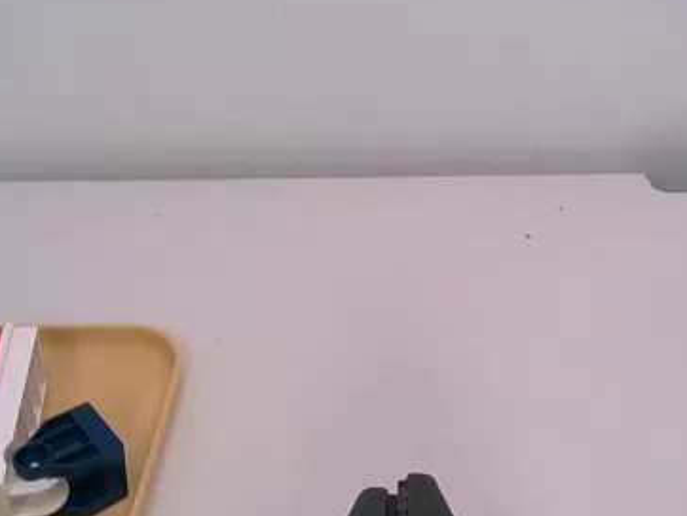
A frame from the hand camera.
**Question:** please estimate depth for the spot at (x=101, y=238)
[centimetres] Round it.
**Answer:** 50 cm

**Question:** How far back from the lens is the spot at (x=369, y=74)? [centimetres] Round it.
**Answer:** 55 cm

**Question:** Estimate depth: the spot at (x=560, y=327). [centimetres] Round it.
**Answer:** 41 cm

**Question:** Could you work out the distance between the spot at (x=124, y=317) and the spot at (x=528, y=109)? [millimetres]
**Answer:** 333 mm

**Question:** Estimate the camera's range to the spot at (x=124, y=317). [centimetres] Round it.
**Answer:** 43 cm

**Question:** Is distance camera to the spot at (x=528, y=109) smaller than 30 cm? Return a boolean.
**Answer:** false

